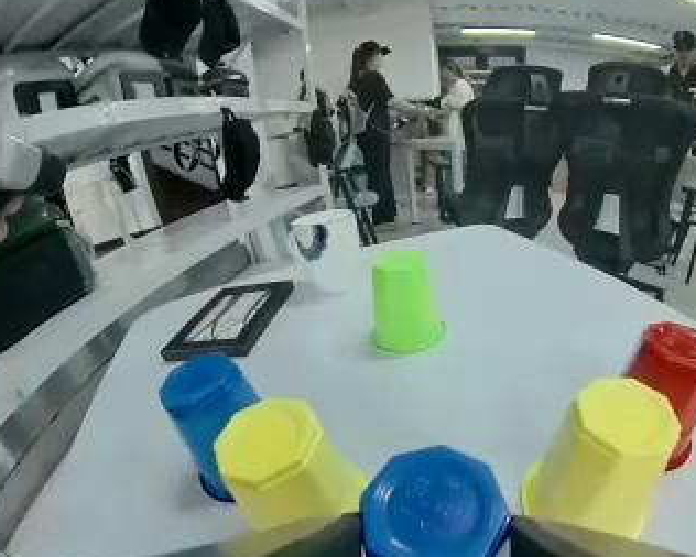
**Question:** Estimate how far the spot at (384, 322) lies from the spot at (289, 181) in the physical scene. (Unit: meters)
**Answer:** 4.989 m

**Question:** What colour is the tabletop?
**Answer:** white

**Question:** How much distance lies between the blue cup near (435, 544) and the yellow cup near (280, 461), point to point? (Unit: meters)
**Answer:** 0.070 m

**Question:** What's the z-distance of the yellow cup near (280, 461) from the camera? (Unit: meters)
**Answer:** 0.121 m

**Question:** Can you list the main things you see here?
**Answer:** coloured cups, white mug, black frame, table, shelves, chairs, people

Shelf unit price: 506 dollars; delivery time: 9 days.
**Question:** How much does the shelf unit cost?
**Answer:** 506 dollars

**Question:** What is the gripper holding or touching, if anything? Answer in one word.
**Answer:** cup

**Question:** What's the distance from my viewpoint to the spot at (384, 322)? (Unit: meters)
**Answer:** 0.292 m

